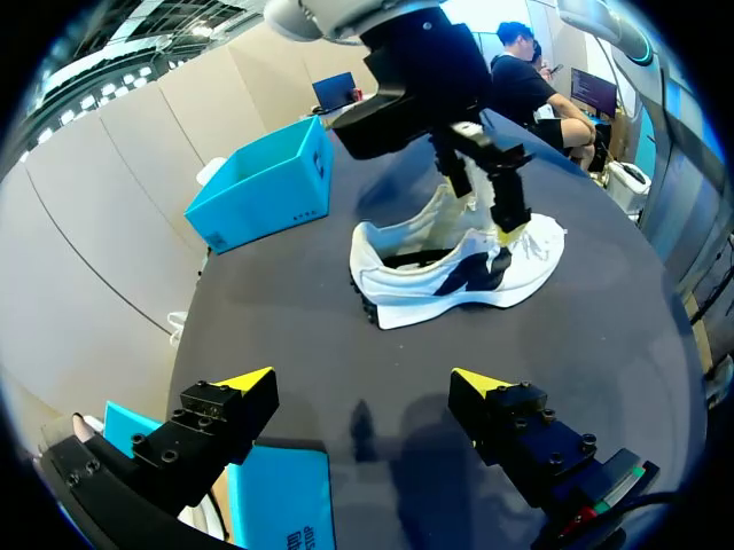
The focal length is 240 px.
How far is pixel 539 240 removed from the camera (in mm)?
228

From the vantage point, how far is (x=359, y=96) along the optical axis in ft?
4.587

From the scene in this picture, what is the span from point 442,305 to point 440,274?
0.179 feet

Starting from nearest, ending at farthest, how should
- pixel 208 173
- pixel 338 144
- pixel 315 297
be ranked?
pixel 315 297, pixel 338 144, pixel 208 173

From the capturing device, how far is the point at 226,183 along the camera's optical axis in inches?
22.72

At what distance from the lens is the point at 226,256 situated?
502 millimetres

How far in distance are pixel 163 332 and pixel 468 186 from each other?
1.776 m

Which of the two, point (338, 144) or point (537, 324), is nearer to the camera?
point (537, 324)

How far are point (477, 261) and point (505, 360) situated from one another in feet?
0.378

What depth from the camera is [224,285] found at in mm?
437

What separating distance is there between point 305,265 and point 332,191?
8.64 inches

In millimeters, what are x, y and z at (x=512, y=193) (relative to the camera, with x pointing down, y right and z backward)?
(-61, 103, -139)

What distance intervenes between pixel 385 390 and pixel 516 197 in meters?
0.225

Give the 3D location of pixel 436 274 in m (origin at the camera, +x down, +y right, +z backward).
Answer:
(-0.006, 0.069, -0.227)

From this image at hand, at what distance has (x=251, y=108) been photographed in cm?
194.2

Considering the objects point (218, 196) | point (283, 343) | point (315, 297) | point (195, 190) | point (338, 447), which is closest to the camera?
point (338, 447)

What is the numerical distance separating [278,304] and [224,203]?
243 millimetres

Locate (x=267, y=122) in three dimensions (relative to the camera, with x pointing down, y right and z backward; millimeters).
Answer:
(-1770, -1084, -2123)

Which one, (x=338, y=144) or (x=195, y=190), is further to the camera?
(x=195, y=190)

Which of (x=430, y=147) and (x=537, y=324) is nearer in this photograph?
(x=537, y=324)

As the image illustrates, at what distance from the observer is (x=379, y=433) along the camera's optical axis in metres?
0.218

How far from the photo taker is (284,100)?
189.7cm

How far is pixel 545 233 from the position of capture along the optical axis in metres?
0.233
